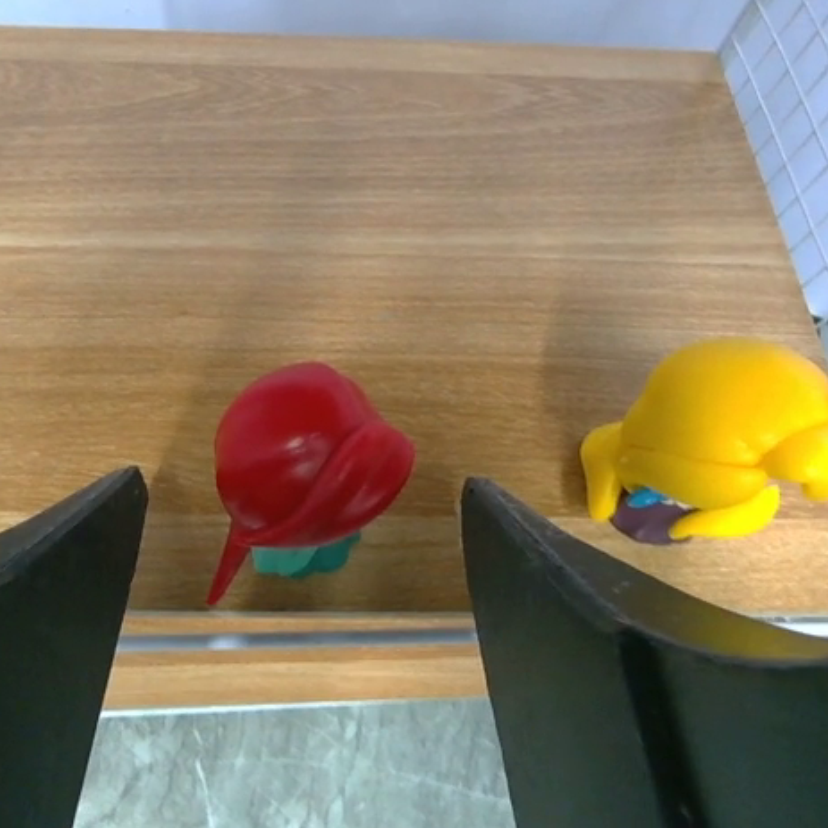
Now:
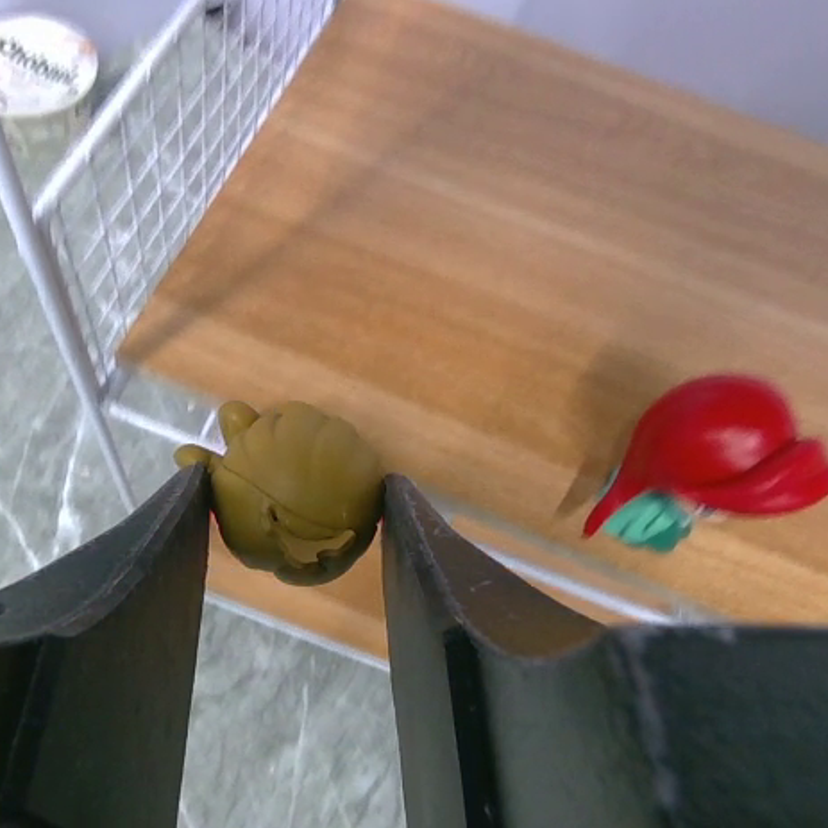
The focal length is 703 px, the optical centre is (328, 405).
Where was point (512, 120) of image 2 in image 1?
[74, 131]
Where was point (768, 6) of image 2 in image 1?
out of view
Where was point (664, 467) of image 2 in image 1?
[236, 505]
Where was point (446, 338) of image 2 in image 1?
[35, 416]
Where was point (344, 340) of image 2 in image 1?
out of view
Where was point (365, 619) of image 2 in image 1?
[233, 668]
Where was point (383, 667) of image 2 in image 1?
[271, 707]
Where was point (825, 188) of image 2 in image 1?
[438, 82]
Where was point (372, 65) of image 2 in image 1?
out of view
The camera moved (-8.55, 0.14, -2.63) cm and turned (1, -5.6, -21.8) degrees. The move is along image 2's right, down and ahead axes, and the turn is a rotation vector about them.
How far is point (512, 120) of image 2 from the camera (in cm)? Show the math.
Match in image 1: (74, 131)
Lens distortion: small
Corrected for the turn = (74, 131) rotated by (-1, 5.6, 21.8) degrees = (262, 91)
Disparity in x = 262 − 512 = -250 px
Pixels from centre = 262 − 328 = -66 px
Depth = (focal length × move right − pixels from centre × move ahead) ÷ disparity = (703 × (-8.55) − (-66) × (-2.63)) ÷ (-250) = (-6010.65 − 173.58) ÷ (-250) = -6184.23 ÷ (-250) = 24.7 cm
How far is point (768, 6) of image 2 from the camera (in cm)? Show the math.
Match in image 1: out of view, so can't triangulate
Estimated depth ≈ 37.6 cm
